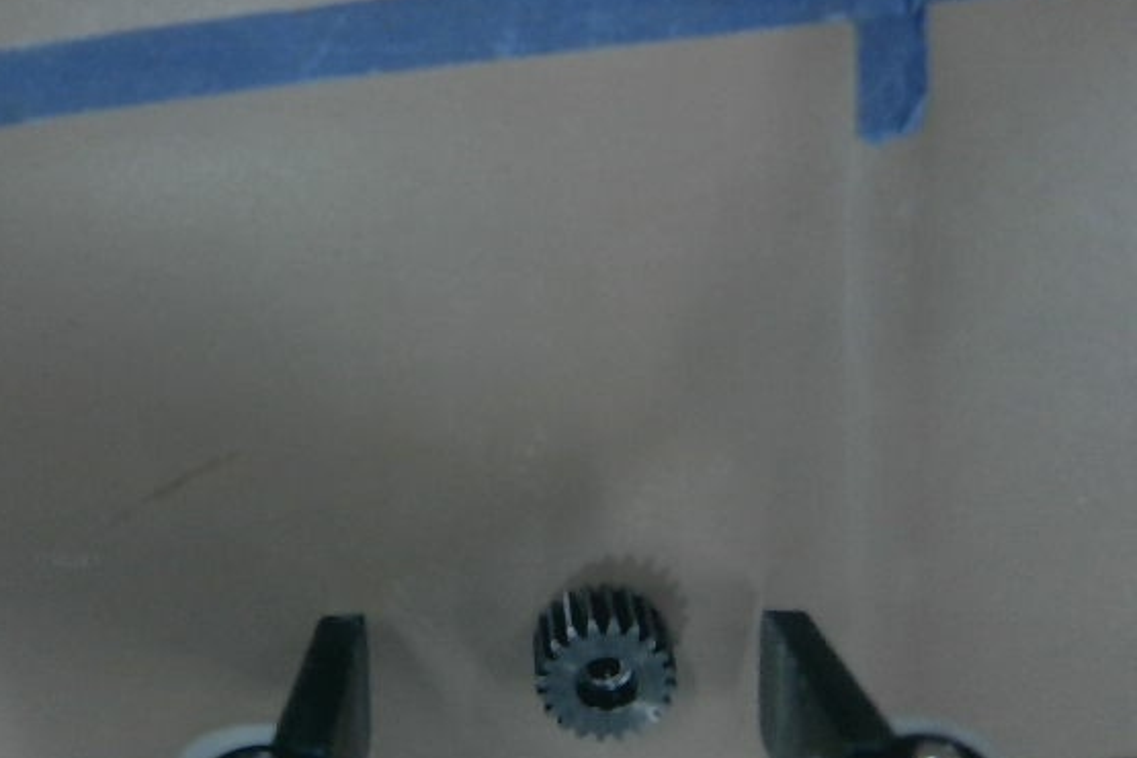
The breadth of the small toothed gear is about 2.1 centimetres.
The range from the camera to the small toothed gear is 14.9 centimetres.
